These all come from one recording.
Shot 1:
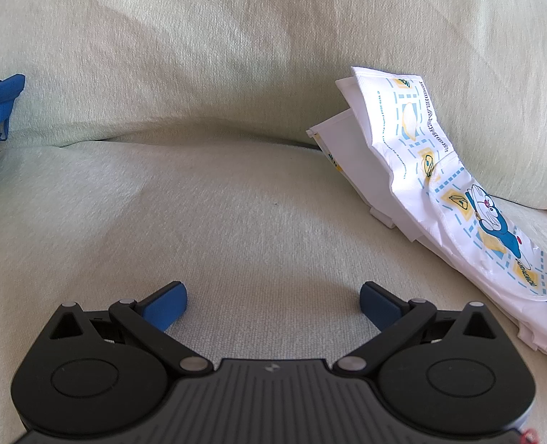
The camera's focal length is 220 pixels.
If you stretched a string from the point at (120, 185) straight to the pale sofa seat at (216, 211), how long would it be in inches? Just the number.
4.7
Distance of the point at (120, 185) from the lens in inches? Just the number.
7.5
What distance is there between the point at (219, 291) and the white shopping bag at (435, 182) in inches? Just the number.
8.7
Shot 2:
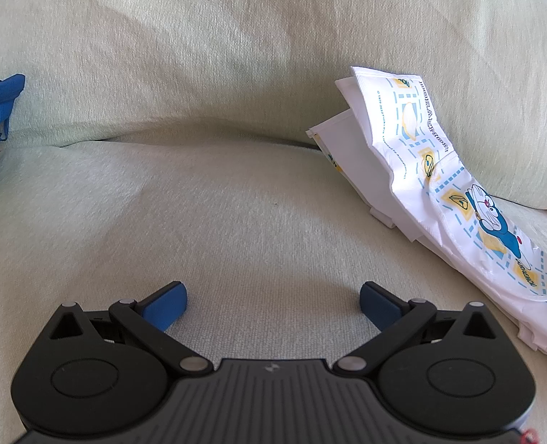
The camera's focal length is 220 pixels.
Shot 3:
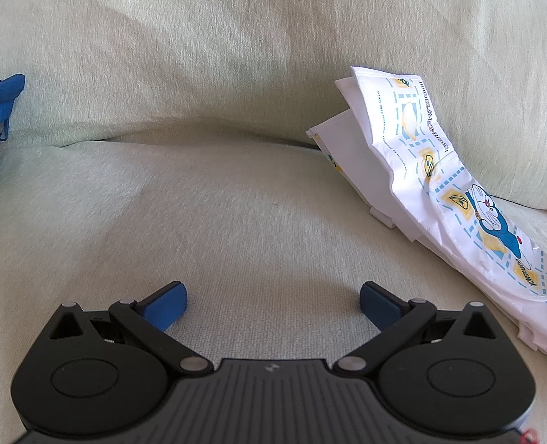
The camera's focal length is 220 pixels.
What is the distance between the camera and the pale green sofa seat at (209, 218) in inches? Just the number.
6.7
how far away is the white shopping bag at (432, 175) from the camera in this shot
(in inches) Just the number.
7.2
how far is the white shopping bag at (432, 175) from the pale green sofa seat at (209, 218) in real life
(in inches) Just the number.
8.7
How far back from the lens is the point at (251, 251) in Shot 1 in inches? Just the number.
6.0
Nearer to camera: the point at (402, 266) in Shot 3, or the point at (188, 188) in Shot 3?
point at (402, 266) in Shot 3
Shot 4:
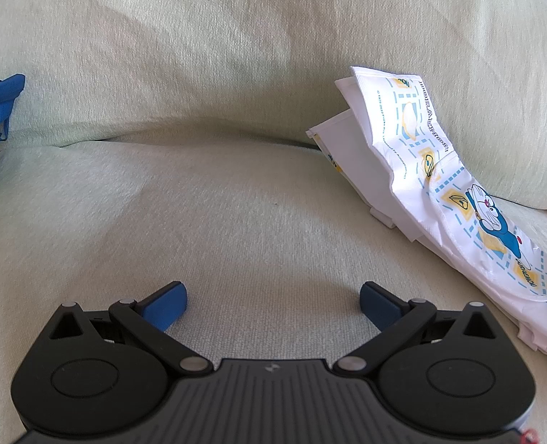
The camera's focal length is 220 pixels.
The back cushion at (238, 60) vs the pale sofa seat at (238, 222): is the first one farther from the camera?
Yep.
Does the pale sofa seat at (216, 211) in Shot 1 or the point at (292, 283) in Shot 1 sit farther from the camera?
pale sofa seat at (216, 211) in Shot 1
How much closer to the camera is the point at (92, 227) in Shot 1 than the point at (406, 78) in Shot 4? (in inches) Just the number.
1.2
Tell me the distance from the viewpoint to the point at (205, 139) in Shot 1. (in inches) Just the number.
10.5
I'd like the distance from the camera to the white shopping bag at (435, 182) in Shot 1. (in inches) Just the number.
7.0
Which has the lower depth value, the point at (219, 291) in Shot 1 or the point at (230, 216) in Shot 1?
point at (219, 291) in Shot 1
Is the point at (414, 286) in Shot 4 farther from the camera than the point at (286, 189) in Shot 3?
Nope.
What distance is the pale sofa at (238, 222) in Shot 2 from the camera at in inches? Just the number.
6.7
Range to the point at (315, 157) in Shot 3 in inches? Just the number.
10.2
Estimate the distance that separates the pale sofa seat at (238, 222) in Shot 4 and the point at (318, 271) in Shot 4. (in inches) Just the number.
2.8
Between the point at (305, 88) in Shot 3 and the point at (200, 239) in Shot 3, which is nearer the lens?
point at (200, 239) in Shot 3
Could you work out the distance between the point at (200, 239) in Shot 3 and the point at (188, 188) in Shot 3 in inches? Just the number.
2.5
